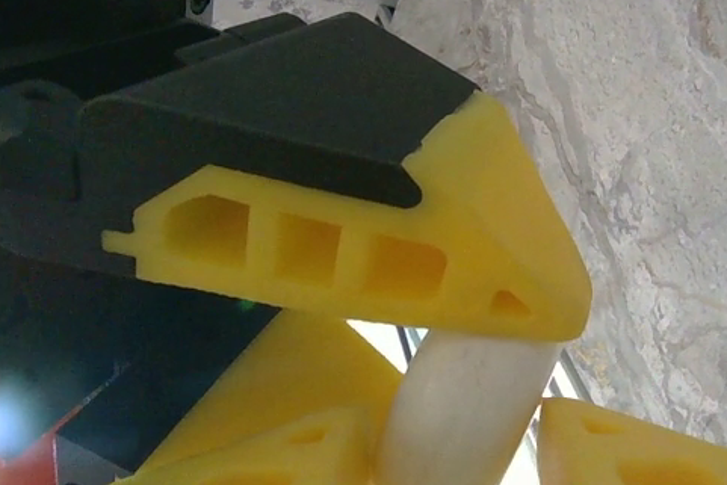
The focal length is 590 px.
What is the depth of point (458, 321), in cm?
8.2
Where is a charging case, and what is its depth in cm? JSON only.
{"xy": [449, 467], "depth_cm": 8.7}
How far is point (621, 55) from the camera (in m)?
0.304
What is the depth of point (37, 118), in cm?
6.7
